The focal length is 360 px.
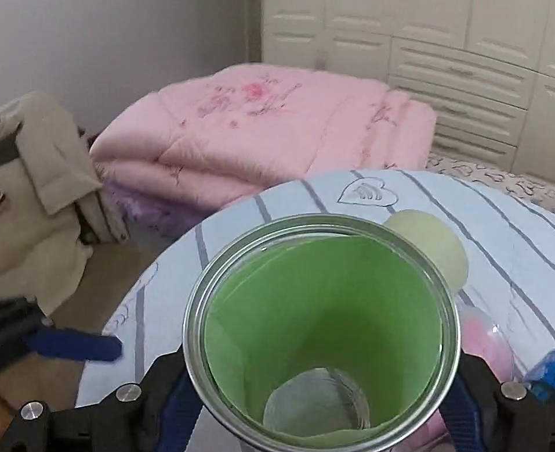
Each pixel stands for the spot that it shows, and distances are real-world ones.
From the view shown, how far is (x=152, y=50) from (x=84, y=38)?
65.5 cm

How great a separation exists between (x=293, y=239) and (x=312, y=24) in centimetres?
205.9

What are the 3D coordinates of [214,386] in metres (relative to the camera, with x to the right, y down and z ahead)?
(-0.017, 0.040, 0.083)

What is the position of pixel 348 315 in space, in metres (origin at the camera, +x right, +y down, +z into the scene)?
(0.024, 0.031, 0.119)

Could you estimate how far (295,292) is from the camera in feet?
0.380

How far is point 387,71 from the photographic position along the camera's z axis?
1752 mm

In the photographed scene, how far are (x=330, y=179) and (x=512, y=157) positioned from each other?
173.4 cm

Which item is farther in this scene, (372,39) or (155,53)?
(155,53)

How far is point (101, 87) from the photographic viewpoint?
85.63 inches

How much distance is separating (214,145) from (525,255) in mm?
731

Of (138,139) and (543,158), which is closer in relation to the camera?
(138,139)

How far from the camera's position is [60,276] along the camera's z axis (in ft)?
2.204

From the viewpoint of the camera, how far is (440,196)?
0.373m

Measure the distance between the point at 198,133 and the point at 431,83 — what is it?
1368 millimetres

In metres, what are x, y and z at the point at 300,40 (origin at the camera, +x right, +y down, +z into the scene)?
(0.111, -1.079, 1.895)

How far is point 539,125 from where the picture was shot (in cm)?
144.4

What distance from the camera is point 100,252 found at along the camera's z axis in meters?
0.785

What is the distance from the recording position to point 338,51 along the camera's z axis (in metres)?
1.828

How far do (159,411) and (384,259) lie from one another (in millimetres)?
74

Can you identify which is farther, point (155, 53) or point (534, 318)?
point (155, 53)

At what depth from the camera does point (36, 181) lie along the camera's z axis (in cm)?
64.4

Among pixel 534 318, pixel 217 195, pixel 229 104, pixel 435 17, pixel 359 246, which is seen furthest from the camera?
pixel 435 17

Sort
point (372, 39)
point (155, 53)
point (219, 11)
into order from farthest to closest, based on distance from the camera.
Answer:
point (219, 11), point (155, 53), point (372, 39)
